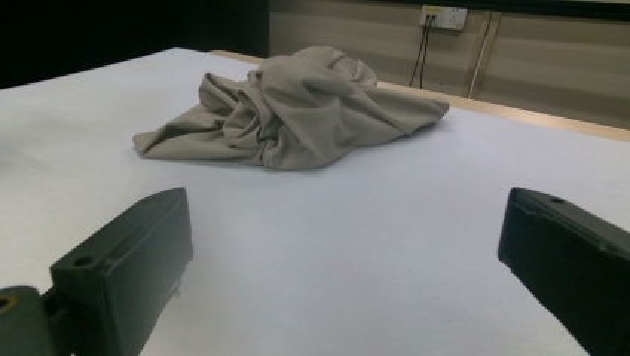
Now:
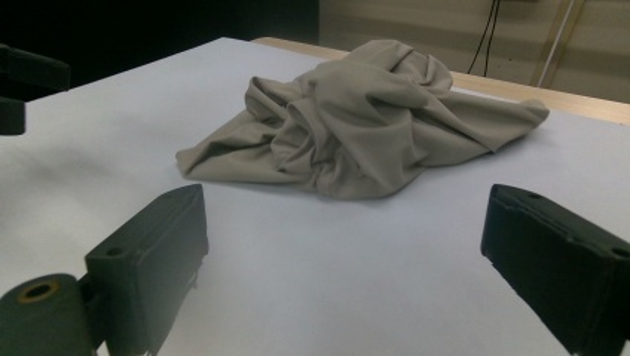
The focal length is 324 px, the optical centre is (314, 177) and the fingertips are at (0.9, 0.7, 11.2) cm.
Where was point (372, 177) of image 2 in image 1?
[309, 149]
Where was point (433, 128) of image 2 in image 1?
[359, 114]
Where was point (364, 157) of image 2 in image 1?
[302, 133]
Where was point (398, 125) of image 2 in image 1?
[329, 107]
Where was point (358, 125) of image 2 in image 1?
[297, 106]
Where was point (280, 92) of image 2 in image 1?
[231, 87]
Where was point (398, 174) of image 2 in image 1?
[331, 148]
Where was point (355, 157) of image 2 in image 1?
[294, 133]
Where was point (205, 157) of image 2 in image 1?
[161, 139]
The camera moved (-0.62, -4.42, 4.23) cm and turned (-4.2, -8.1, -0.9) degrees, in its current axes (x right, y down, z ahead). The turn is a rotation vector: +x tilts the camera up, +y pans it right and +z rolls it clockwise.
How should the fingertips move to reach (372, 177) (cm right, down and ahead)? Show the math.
In image 1: (309, 149)
Lens distortion: small
With the camera's turn undone = (309, 149) rotated by (4.2, 8.1, 0.9) degrees = (356, 125)
Parallax in y = 125 - 177 = -52 px
Pixels from centre = 125 - 177 = -52 px
Depth = (focal length × move down - pixels from centre × move ahead) / parallax = (324 × (-4.42) - (-52) × 4.23) / (-52) = (-1432.08 - (-219.96)) / (-52) = -1212.12 / (-52) = 23.3 cm
Right of the camera = (x - centre x) × depth / focal length = (372 - 314) × 23.3 / 324 = 4.2 cm
Down from the camera = (y - centre y) × depth / focal length = (177 - 177) × 23.3 / 324 = 0.0 cm
From the fingertips = (right, down, depth) - fingertips = (4.2, 0.0, 23.3) - (0.9, 0.7, 11.2) = (3.3, -0.7, 12.1) cm
Would the fingertips close on that exact spot? no
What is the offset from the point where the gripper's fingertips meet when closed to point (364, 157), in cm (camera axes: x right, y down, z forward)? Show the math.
In image 1: (302, 133)
Lens distortion: small
With the camera's turn undone = (302, 133) rotated by (4.2, 8.1, 0.9) degrees = (349, 108)
Parallax in y = 108 - 157 = -49 px
Pixels from centre = 108 - 177 = -69 px
Depth = (focal length × move down - pixels from centre × move ahead) / parallax = (324 × (-4.42) - (-69) × 4.23) / (-49) = (-1432.08 - (-291.87)) / (-49) = -1140.21 / (-49) = 23.3 cm
Right of the camera = (x - centre x) × depth / focal length = (364 - 314) × 23.3 / 324 = 3.6 cm
Down from the camera = (y - centre y) × depth / focal length = (157 - 177) × 23.3 / 324 = -1.4 cm
From the fingertips = (right, down, depth) - fingertips = (3.6, -1.4, 23.3) - (0.9, 0.7, 11.2) = (2.7, -2.1, 12.1) cm
Would the fingertips close on that exact spot? no
